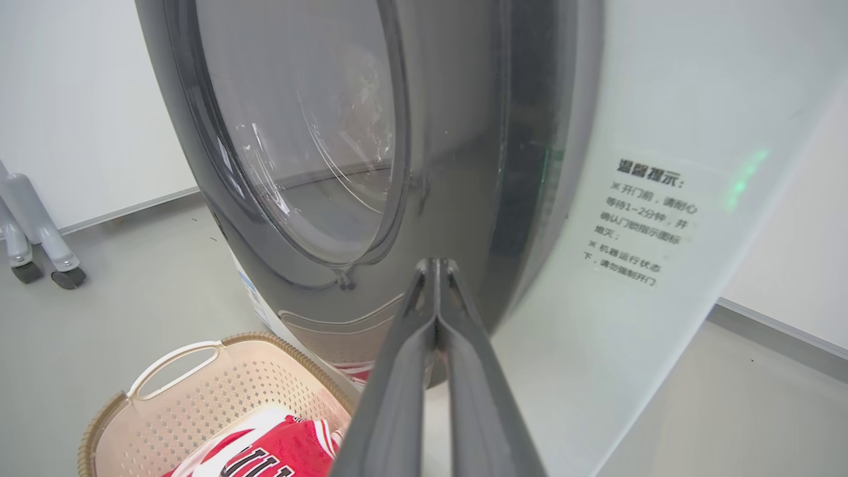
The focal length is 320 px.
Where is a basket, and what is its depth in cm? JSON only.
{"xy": [148, 429], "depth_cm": 35.7}
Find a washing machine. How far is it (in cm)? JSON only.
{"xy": [570, 158], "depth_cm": 10.7}
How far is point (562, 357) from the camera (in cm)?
13.8
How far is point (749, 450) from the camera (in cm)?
37.5
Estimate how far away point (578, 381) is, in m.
0.14
